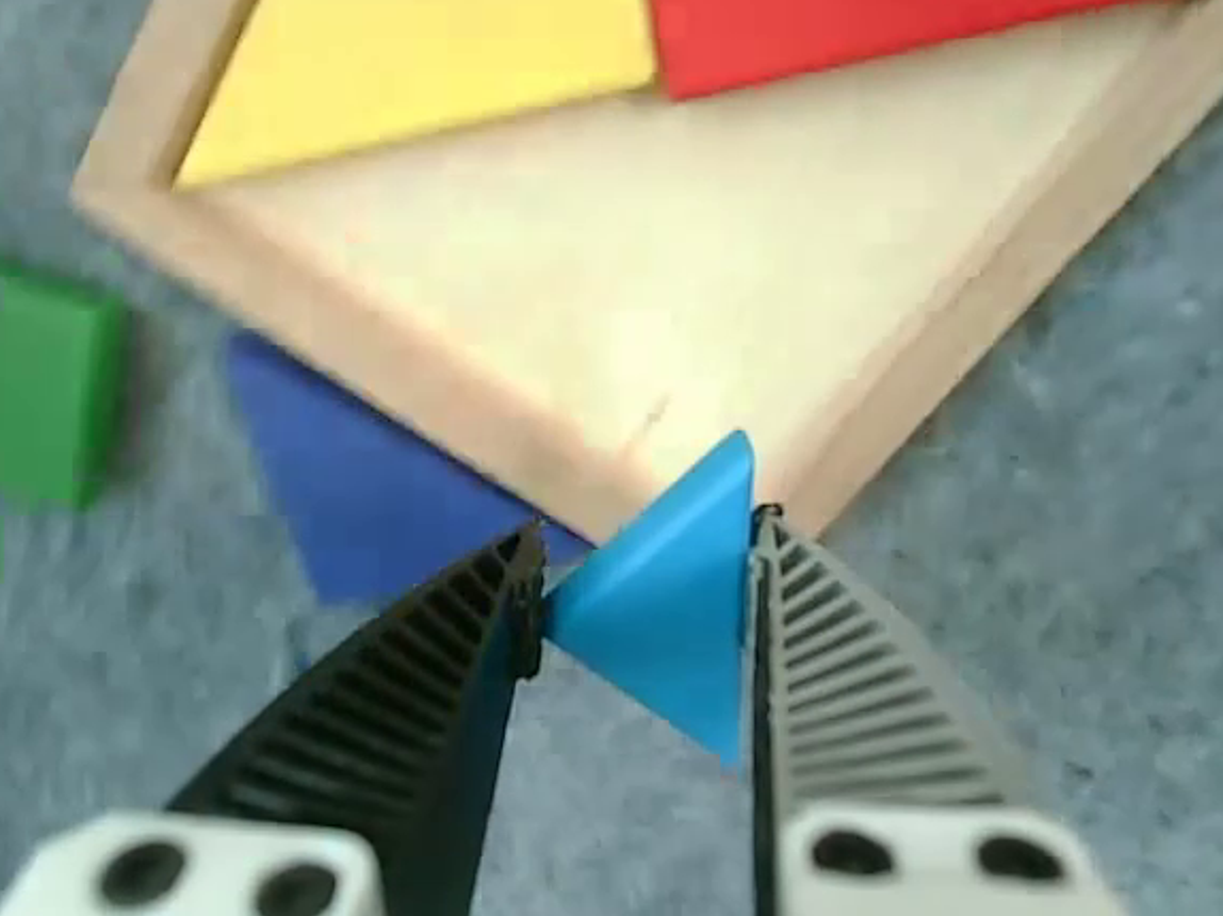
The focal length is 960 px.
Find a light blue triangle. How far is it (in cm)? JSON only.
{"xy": [648, 614], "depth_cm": 11.9}
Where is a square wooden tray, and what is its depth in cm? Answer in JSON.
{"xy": [586, 429], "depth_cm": 15.1}
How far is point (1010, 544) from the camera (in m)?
0.158
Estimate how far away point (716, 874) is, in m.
0.192
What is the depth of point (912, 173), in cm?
13.5
